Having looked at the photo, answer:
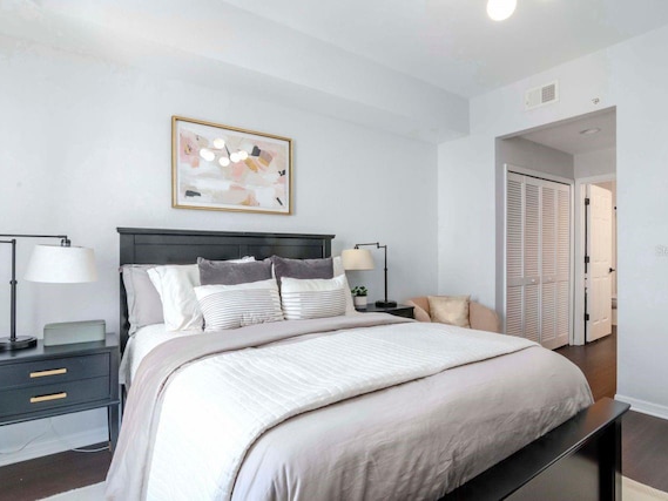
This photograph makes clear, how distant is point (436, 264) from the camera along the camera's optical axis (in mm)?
4554

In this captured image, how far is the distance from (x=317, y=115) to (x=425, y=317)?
212cm

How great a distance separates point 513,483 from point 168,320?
6.14 ft

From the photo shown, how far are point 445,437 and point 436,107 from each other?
3.38m

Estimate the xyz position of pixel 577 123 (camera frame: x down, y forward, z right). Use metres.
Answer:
(-1.22, 3.84, 2.34)

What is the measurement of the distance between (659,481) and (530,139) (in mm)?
3443

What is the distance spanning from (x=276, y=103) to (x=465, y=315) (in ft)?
8.64

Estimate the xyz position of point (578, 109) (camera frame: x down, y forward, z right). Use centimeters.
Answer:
(-120, 339, 208)

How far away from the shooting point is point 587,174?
5053 mm

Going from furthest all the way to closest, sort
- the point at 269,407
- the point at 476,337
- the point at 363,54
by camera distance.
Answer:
the point at 363,54, the point at 476,337, the point at 269,407

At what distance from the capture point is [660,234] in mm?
2935

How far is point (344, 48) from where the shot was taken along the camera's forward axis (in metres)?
3.19

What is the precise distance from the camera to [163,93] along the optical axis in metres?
2.83

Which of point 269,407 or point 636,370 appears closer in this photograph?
point 269,407

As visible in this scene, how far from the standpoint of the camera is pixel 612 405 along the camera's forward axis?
1.78 metres

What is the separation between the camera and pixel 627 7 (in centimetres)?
268

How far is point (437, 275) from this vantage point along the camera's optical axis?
15.0ft

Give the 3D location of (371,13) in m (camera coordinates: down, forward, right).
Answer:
(-1.62, 2.73, 0.26)

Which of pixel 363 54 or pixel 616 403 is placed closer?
pixel 616 403

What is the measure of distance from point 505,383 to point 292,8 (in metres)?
2.58

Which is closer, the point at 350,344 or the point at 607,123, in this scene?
the point at 350,344

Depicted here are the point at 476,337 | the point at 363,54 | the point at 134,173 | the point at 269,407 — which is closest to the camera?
the point at 269,407

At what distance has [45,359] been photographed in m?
1.99
